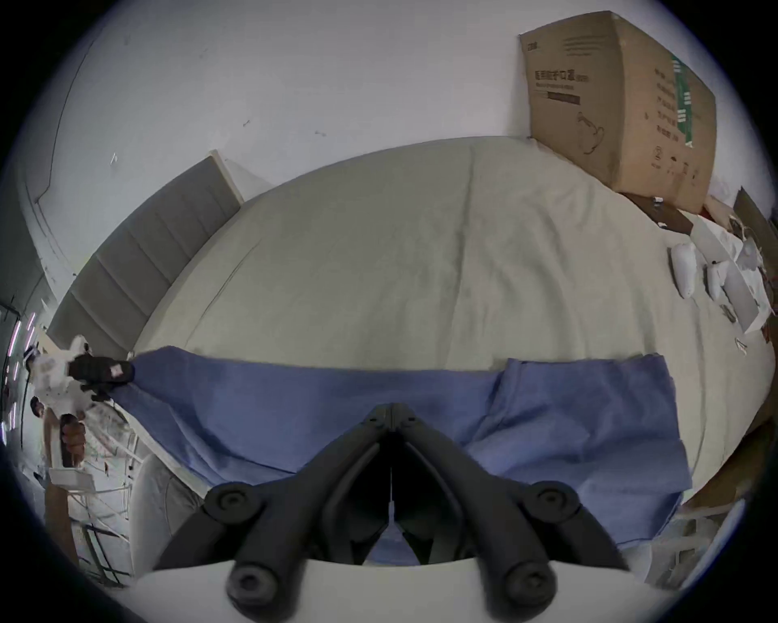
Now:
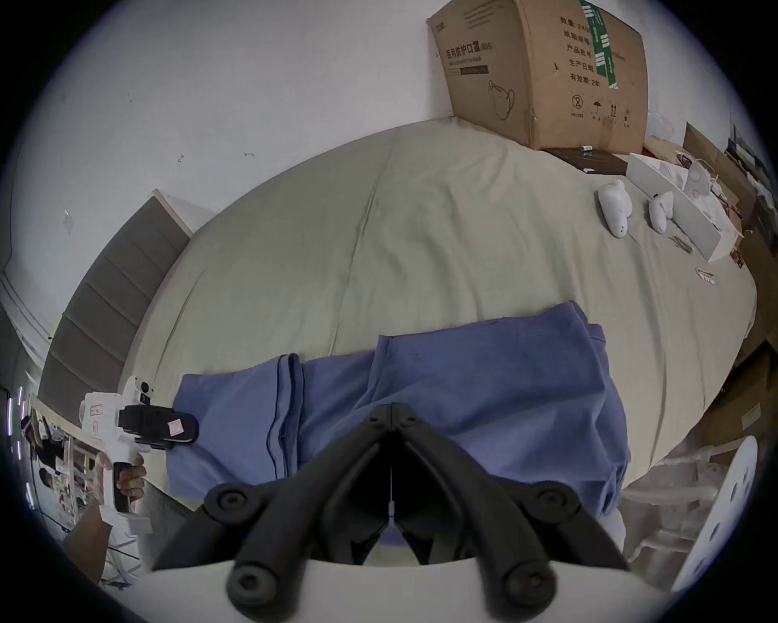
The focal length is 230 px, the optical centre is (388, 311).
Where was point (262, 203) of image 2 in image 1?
[332, 185]
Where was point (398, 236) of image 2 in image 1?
[505, 253]
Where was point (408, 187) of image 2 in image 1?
[505, 204]
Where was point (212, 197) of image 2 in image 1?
[272, 170]
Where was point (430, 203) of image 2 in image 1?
[532, 226]
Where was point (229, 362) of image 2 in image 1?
[294, 351]
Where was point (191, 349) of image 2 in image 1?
[240, 323]
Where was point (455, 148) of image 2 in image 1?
[542, 173]
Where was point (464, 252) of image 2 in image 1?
[571, 286]
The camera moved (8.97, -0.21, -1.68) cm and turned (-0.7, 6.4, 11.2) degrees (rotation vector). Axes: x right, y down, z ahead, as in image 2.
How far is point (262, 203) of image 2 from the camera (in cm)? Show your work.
Match in image 1: (332, 185)
Lens distortion: too large to triangulate
Depth by eye ≈ 63.4 cm
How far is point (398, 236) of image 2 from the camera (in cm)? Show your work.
Match in image 1: (505, 253)
Lens distortion: too large to triangulate
Depth by eye ≈ 29.7 cm
